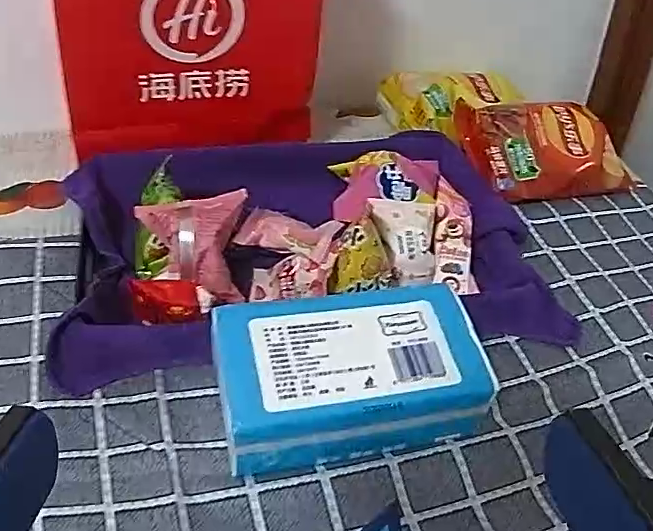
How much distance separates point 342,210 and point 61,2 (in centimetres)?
28.0

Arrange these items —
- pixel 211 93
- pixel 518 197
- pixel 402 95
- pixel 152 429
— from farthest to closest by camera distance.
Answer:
pixel 402 95, pixel 518 197, pixel 211 93, pixel 152 429

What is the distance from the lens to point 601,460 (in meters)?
0.09

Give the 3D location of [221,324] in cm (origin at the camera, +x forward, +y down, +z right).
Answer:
(35.5, 3.5, -6.1)

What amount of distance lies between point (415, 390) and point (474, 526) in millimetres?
94

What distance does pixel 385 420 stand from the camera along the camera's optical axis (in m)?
0.34

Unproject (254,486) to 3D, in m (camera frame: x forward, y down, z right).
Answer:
(0.339, 0.128, -0.041)

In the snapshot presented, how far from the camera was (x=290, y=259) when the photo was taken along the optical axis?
44.9 cm

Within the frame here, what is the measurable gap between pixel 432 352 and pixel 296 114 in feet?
0.96

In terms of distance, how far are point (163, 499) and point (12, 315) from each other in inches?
7.30

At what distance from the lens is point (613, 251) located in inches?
21.29

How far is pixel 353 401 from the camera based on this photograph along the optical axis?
32.7 cm

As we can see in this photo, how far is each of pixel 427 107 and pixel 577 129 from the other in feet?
0.53

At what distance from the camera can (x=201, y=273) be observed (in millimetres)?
416

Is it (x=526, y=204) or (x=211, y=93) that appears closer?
(x=211, y=93)

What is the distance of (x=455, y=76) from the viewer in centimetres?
64.4

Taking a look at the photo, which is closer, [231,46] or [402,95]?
[231,46]

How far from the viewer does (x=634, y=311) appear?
0.48 meters

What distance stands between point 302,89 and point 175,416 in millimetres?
317

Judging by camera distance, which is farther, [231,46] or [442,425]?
[231,46]

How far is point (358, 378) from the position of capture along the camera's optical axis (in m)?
0.34

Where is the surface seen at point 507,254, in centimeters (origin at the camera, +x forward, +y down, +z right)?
(46.9, -0.8, 14.2)

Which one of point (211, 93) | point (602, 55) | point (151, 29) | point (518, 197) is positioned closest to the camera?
point (151, 29)
